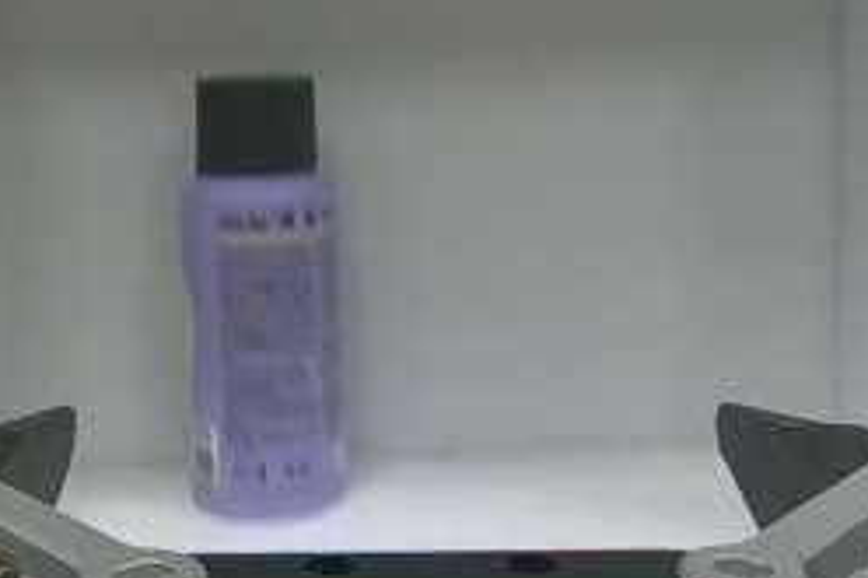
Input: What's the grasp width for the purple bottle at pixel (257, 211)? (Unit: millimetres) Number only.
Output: 36
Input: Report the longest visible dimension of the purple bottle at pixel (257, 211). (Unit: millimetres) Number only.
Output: 115
